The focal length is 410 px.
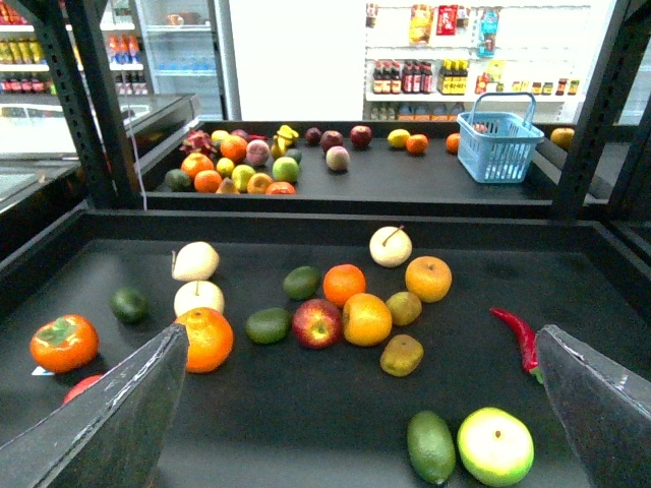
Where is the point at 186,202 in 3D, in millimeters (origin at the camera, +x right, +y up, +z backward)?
(-364, 121, -1059)

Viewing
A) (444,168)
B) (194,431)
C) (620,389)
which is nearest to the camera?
(620,389)

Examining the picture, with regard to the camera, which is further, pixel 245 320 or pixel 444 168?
pixel 444 168

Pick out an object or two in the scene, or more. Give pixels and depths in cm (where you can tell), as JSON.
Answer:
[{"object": "black shelf", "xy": [305, 226]}, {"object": "pale apple", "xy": [197, 296], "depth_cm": 69.0}, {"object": "red chili", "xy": [517, 330], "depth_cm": 69.0}, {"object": "lemon", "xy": [243, 173], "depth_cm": 125.7}, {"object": "persimmon", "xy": [63, 343], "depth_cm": 59.8}]

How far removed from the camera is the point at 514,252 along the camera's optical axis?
0.92 meters

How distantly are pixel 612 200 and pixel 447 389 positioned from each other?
2.470 ft

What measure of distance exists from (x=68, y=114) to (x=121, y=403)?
3.242 ft

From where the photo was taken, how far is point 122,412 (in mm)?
72

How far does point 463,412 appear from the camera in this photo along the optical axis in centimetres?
56.5

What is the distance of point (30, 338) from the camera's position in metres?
0.70

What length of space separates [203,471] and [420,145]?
1.40 metres

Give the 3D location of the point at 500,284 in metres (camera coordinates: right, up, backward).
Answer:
(0.357, -0.072, -0.823)

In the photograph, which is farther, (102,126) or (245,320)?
(102,126)

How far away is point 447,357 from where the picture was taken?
0.65 metres

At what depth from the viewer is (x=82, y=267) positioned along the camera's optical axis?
2.897 feet

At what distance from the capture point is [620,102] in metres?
0.82

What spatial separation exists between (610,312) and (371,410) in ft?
1.69

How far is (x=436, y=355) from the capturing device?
2.160 feet
